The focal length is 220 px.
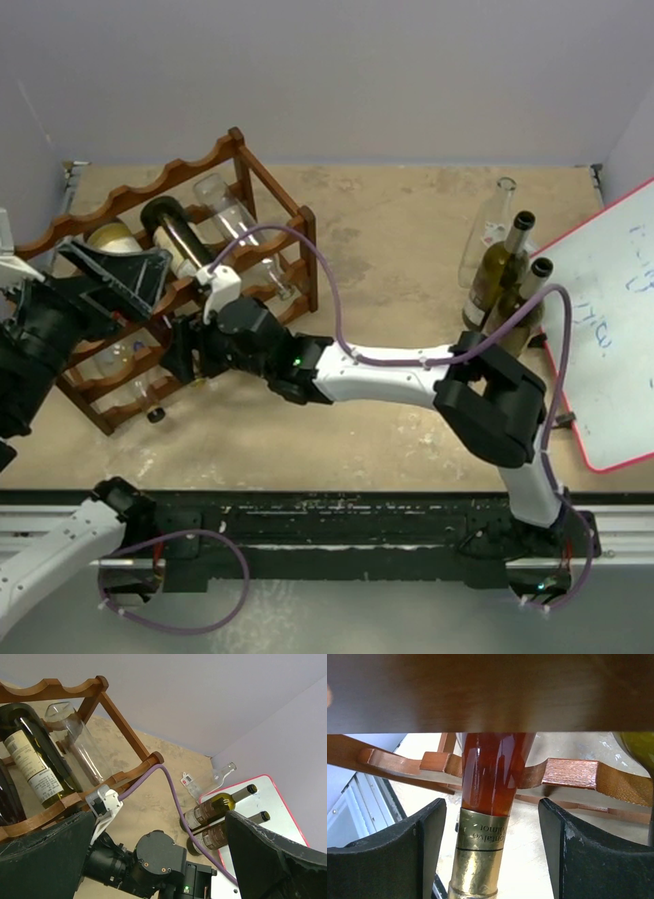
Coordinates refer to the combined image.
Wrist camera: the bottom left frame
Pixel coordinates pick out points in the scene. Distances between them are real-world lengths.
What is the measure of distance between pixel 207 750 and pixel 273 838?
1.053 m

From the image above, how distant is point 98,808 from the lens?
0.294m

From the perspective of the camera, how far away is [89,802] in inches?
11.63

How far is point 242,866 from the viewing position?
11.3 cm

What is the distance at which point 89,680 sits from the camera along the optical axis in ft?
1.490

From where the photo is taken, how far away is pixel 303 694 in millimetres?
873

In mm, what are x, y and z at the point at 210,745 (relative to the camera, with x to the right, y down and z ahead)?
(234, -155, 1082)

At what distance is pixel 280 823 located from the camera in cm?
77.2

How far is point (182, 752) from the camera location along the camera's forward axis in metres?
1.024

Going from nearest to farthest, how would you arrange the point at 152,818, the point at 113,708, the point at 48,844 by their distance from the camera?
the point at 48,844 → the point at 113,708 → the point at 152,818

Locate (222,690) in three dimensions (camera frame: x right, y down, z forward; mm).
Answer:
(219, -316, 806)

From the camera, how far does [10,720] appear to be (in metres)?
0.380

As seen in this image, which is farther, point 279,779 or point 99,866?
point 279,779

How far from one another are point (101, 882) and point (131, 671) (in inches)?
23.84

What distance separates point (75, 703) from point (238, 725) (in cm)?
68.8

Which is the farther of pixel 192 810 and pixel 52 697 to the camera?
pixel 192 810

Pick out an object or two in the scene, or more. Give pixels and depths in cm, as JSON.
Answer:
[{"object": "dark labelled bottle", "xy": [34, 763], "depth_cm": 37.2}]

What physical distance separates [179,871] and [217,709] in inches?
29.95
